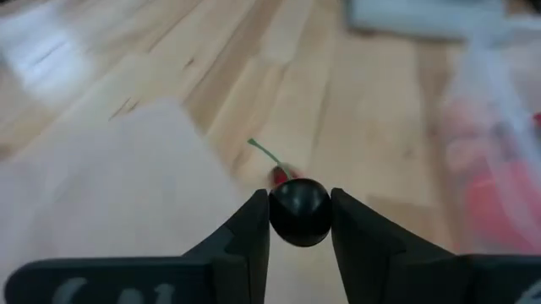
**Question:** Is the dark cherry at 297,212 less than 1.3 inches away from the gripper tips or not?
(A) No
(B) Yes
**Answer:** B

